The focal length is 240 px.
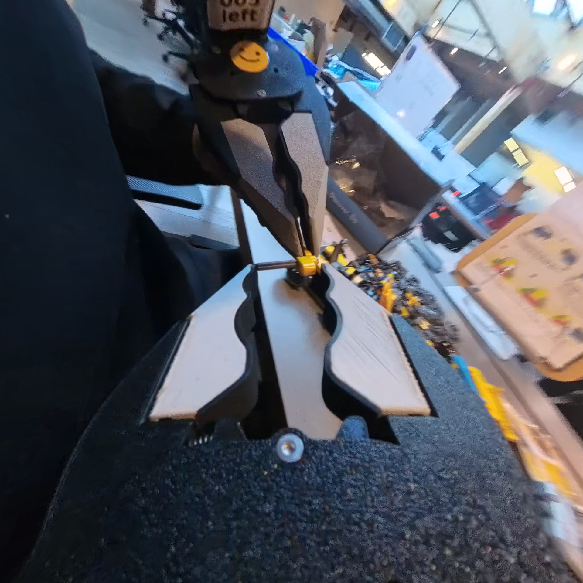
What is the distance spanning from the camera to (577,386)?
130.5 cm

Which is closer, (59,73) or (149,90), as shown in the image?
(59,73)

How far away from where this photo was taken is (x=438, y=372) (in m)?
0.073

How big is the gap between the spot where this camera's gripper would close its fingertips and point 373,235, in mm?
436

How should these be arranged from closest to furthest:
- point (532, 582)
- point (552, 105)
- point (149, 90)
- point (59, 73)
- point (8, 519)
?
point (532, 582), point (8, 519), point (59, 73), point (149, 90), point (552, 105)

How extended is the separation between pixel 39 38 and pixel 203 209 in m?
1.445

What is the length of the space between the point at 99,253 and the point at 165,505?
0.383 feet

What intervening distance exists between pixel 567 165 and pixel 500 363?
6776mm

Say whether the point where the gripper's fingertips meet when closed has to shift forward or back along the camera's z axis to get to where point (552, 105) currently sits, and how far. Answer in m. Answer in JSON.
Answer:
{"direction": "forward", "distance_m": 4.800}

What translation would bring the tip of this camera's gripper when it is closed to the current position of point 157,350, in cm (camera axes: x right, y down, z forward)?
(-4.3, 3.3, -7.3)

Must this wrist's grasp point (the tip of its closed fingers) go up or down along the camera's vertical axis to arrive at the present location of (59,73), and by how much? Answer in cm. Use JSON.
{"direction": "up", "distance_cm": 9.2}

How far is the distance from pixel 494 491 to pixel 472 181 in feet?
18.552

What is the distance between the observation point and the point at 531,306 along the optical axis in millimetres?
548

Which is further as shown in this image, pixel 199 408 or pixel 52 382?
pixel 52 382

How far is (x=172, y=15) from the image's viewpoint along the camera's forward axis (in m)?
3.451

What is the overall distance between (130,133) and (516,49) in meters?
7.449

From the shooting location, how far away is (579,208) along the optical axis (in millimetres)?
547

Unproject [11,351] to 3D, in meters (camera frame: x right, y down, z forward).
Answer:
(-0.099, 0.021, 0.086)

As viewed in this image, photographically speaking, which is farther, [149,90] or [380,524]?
[149,90]

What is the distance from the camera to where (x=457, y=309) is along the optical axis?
647 mm

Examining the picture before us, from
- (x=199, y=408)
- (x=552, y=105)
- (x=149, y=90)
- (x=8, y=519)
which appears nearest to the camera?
(x=199, y=408)

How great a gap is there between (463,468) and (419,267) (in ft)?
2.390

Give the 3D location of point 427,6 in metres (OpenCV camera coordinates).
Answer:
(2.722, -5.696, 4.889)

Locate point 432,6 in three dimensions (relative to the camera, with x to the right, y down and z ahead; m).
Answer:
(2.820, -5.691, 4.879)

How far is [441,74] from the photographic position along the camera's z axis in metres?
2.662

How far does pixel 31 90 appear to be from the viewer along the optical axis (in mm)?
105

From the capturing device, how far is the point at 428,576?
0.121 ft
